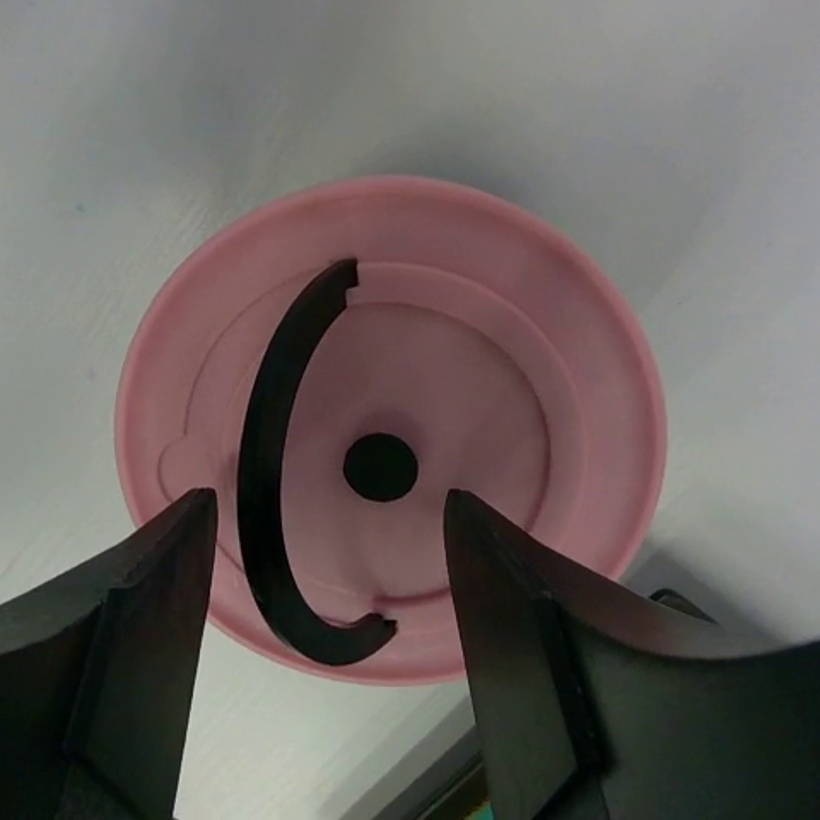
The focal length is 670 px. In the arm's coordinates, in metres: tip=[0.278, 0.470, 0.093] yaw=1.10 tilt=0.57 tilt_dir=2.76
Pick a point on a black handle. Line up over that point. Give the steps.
Black handle: pixel (332, 644)
Spot straight below the gripper: (329, 497)
Error right in the image ~ 0.001 m
Error up in the image ~ -0.022 m
Image right, in the arm's axes = (cos(yaw), sin(yaw)) = (cos(1.10), sin(1.10)) = (0.454, 0.891)
Image up, in the arm's axes = (-sin(yaw), cos(yaw)) = (-0.891, 0.454)
Move = error right * image right + error up * image up = 0.001 * (0.454, 0.891) + (-0.022) * (-0.891, 0.454) = (0.020, -0.009) m
Goal = tip + move = (0.278, 0.470) + (0.020, -0.009) = (0.298, 0.461) m
Distance to move = sqrt(0.020**2 + (-0.009)**2) = 0.022 m
Lined up before moving (within 0.02 m)? 0.022 >= 0.02, so no
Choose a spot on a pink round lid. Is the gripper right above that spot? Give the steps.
Pink round lid: pixel (484, 345)
Spot straight below the gripper: (329, 497)
Error right in the image ~ 0.032 m
Error up in the image ~ 0.036 m
Image right, in the arm's axes = (cos(yaw), sin(yaw)) = (cos(1.10), sin(1.10)) = (0.454, 0.891)
Image up, in the arm's axes = (-sin(yaw), cos(yaw)) = (-0.891, 0.454)
Move = error right * image right + error up * image up = 0.032 * (0.454, 0.891) + 0.036 * (-0.891, 0.454) = (-0.018, 0.045) m
Goal = tip + move = (0.278, 0.470) + (-0.018, 0.045) = (0.260, 0.515) m
Distance to move = sqrt((-0.018)**2 + 0.045**2) = 0.048 m
Lined up (within 0.02 m)? 0.048 >= 0.02, so no
